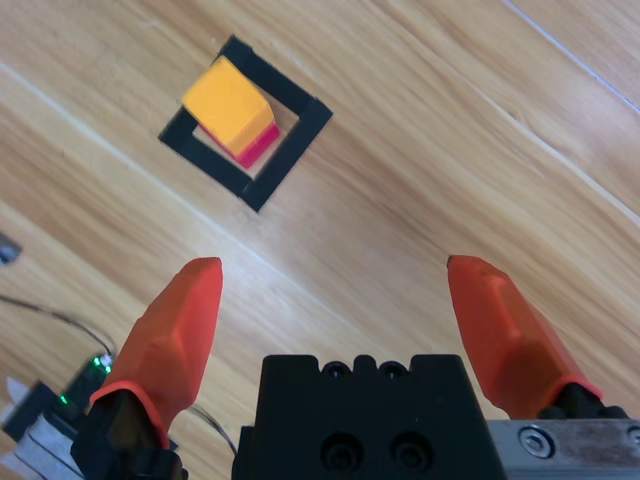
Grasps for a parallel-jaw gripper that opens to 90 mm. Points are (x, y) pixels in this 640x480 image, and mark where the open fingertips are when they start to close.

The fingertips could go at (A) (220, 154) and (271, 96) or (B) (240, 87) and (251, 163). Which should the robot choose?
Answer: A

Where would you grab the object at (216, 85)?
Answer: [[204, 147], [267, 84]]

